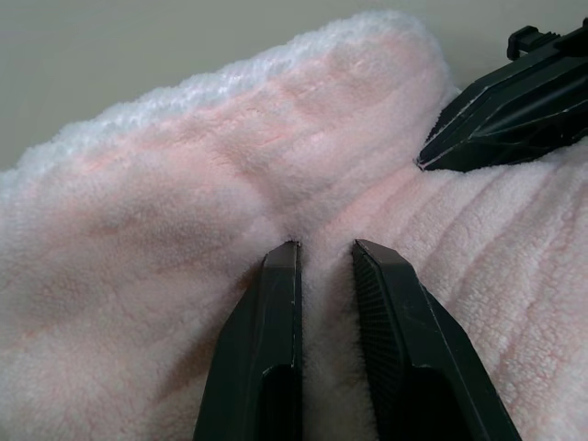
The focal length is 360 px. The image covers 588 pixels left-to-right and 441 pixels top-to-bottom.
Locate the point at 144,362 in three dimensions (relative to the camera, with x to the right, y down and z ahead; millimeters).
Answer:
(-32, 30, 77)

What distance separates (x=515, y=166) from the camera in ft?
0.388

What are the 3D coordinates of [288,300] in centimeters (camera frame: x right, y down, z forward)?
(-0.1, 1.5, 6.9)

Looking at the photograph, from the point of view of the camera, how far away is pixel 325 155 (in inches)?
3.89

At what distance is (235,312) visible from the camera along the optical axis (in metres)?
0.069

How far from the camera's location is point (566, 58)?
0.117 metres

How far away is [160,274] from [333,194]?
0.049 m

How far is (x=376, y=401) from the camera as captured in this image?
0.229 ft

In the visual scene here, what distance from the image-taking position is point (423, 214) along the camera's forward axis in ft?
0.343

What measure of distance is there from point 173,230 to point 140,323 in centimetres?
2.2

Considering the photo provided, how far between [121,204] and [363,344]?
0.060 m

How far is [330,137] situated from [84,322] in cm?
7.5

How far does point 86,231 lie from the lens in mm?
75

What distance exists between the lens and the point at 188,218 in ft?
0.271

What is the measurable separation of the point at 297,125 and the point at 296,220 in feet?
0.083

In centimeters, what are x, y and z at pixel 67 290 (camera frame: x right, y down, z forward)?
(-4.7, 1.4, 7.5)

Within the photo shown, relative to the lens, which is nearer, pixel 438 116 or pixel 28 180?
pixel 28 180

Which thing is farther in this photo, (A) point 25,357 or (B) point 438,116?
(B) point 438,116

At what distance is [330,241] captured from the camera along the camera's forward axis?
9.9cm

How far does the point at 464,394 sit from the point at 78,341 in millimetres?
74

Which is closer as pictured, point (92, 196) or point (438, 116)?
point (92, 196)
